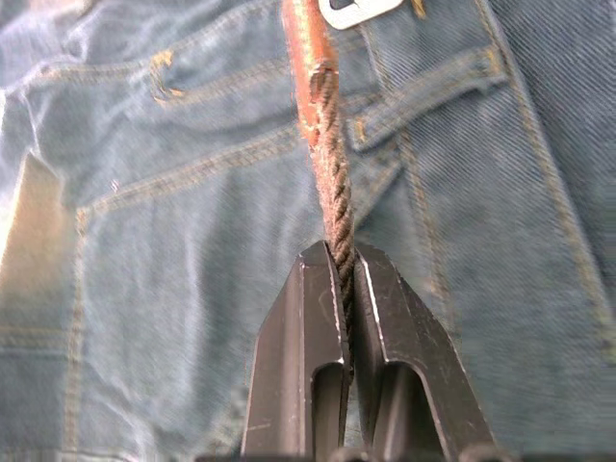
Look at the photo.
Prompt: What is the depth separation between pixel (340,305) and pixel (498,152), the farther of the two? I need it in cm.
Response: About 4.7cm.

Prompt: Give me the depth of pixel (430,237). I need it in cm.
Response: About 12.7cm.

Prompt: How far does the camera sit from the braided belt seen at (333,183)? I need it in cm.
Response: About 8.4cm.

